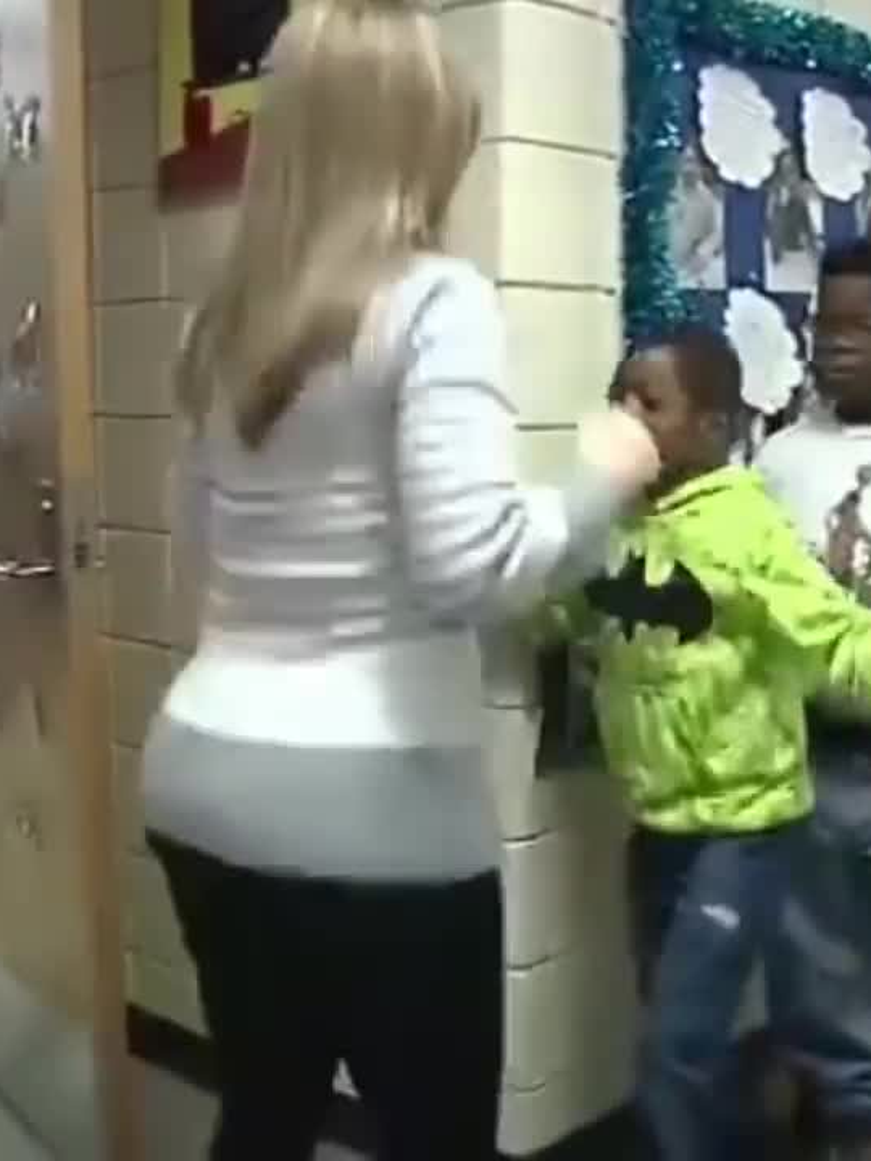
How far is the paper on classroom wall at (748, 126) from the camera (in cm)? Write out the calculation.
Edges: (716, 64), (758, 186)
Real size ≈ 21.8 cm
Size in pixels = √((758 − 716)² + (186 − 64)²) = 129 px
Focal length ≈ 1890 px
Depth = focal length × real size / size in pixels = 1890 × 21.8 / 129 = 319.4 cm
